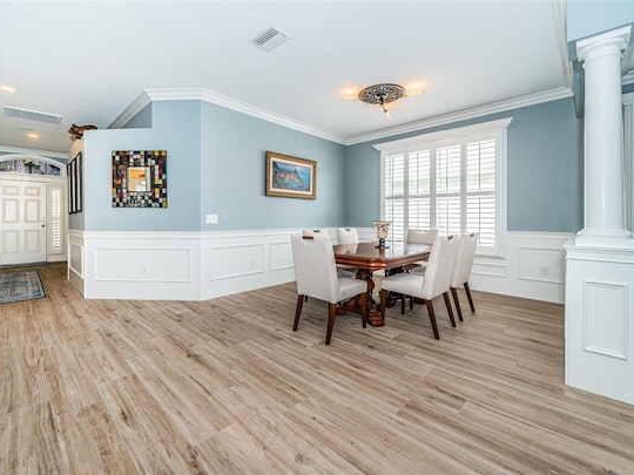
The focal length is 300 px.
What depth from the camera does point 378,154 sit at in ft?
18.1

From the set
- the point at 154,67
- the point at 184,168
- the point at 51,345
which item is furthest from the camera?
the point at 184,168

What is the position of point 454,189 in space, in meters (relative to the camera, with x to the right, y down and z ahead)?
(2.07, -0.72, 4.58)

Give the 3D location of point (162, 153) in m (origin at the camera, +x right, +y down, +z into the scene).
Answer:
(-1.97, -1.07, 3.69)

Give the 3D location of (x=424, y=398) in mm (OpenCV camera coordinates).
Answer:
(622, 941, 1767)

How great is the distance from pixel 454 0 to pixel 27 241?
29.6 ft

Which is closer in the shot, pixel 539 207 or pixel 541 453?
pixel 541 453

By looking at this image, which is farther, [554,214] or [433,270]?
[554,214]

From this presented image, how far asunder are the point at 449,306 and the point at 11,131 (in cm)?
755

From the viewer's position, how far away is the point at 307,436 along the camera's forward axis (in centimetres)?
143

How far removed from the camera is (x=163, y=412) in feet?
5.16

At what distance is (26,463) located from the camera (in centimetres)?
120

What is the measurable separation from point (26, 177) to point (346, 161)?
7234mm

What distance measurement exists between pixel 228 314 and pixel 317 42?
112 inches

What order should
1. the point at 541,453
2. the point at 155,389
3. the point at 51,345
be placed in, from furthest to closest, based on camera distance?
the point at 51,345 > the point at 155,389 > the point at 541,453

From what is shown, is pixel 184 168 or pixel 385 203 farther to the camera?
pixel 385 203

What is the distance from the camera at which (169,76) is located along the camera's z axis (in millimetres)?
3303

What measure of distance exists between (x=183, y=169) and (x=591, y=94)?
12.7 feet

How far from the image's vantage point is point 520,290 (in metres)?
4.08

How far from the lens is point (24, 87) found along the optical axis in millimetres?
3430

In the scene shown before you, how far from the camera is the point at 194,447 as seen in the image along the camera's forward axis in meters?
1.34

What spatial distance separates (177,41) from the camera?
264 centimetres

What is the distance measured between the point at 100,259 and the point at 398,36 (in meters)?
4.20
